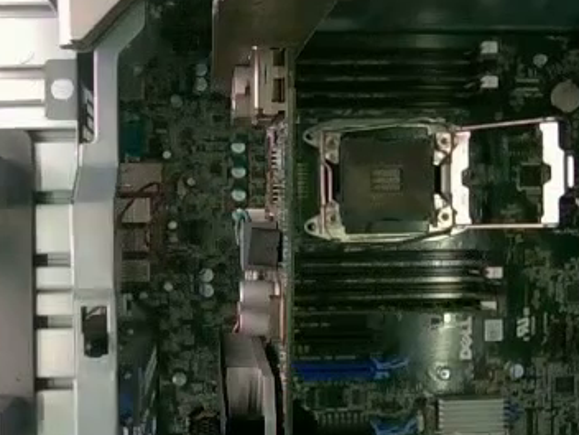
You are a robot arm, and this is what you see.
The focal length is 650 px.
[request] Can you tell how far the point at (18, 266) is from the camera in millimetres? Answer in JSON.
[reply] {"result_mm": 395}
[request] Checking: how far is the gpu at pixel (257, 386) from my camera right now in millimetres? Answer in JSON.
[reply] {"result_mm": 138}
[request] What's the camera's distance to the point at (413, 140) in millimetres? Answer in JSON.
[reply] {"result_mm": 411}
[request] Camera-to-CPU socket at pixel (389, 178) range in millimetres? Answer in JSON.
[reply] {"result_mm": 410}
[request] distance camera the point at (339, 70)
In millimetres, please. Answer in JSON.
[reply] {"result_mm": 407}
[request] Looking at this photo, what's the depth of the point at (497, 228) in millimetres? Answer in JSON.
[reply] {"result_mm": 420}
[request] Not the pixel distance, the real one: how far is the point at (339, 70) from the CPU socket at pixel (389, 178) in millimetres? Answer in JSON.
[reply] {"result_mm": 73}
